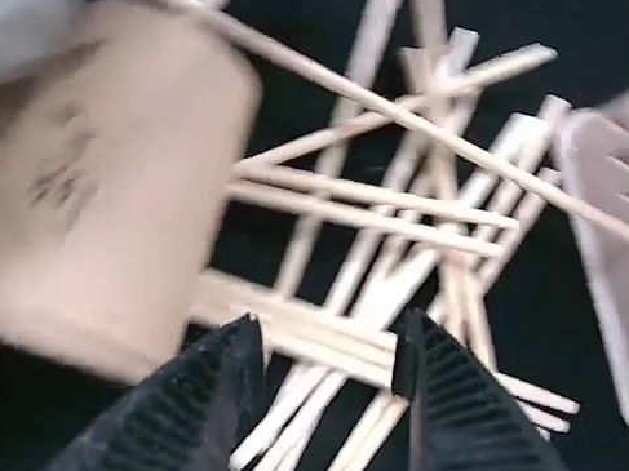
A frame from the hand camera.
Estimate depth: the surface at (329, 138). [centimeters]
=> 22.4 centimeters
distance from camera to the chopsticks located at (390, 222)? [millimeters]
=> 223 millimeters
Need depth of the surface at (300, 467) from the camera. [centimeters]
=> 20.3 centimeters
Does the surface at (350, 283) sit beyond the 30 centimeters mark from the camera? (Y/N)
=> N
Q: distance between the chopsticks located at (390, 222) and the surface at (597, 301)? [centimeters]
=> 9.7 centimeters
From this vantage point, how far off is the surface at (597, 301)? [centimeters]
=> 24.6 centimeters
